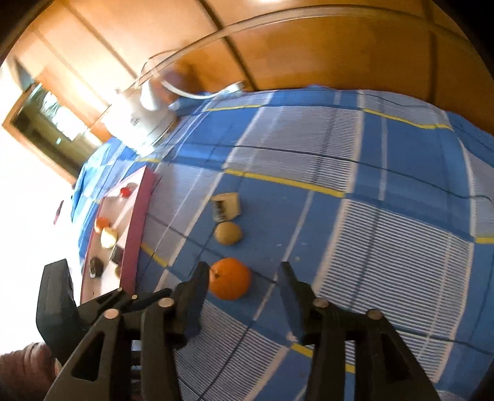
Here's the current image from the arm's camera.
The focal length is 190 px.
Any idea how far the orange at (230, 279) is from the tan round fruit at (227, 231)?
Around 55 millimeters
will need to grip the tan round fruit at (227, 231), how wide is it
Around 31 millimeters
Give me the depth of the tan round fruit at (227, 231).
Around 199 millimeters
